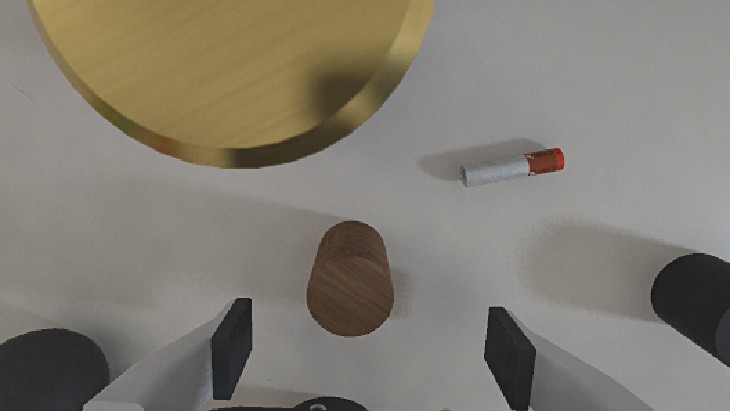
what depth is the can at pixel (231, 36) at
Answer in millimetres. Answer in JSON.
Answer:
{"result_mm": 57}
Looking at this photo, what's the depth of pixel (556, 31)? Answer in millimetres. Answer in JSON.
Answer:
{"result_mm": 172}
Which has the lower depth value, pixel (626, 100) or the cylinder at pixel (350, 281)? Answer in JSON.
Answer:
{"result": "cylinder at pixel (350, 281)"}
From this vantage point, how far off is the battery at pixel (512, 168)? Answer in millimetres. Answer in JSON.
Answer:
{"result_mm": 176}
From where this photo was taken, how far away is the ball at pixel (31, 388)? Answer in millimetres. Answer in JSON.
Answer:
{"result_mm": 159}
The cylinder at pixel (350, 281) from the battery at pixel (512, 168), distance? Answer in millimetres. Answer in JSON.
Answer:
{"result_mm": 89}
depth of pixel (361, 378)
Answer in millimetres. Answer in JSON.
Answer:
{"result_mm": 214}
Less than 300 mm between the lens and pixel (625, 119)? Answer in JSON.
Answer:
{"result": true}
